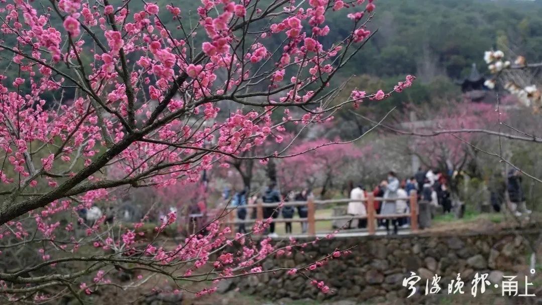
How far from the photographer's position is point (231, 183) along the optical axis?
758 inches

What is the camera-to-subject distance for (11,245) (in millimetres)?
3916

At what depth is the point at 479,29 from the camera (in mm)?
25984

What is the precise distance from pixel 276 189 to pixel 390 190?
103 inches

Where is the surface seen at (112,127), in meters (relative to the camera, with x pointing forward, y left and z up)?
(4.80, 1.52, 0.24)

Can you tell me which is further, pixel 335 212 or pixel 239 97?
pixel 335 212

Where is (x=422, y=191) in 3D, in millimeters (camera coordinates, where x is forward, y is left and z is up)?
(11914, -3596, -923)

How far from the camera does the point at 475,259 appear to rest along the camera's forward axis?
33.9 feet

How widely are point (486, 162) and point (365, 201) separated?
172 inches

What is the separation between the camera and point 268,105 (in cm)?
230

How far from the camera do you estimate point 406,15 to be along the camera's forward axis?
1126 inches

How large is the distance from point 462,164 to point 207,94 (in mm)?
12339

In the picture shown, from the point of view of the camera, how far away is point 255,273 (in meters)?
3.15

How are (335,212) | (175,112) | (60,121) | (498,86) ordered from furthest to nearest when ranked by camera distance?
1. (498,86)
2. (335,212)
3. (60,121)
4. (175,112)

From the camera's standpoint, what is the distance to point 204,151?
8.70ft

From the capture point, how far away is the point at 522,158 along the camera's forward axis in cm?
1052

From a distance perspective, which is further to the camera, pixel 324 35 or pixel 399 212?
pixel 399 212

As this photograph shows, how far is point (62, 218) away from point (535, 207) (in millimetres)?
9045

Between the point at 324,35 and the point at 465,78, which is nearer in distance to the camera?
the point at 324,35

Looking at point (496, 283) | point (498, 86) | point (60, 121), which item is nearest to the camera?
point (60, 121)

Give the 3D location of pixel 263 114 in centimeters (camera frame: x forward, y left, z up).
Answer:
(295, 4, 22)

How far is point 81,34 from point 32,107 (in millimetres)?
1722

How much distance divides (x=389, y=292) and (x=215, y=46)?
31.2 ft
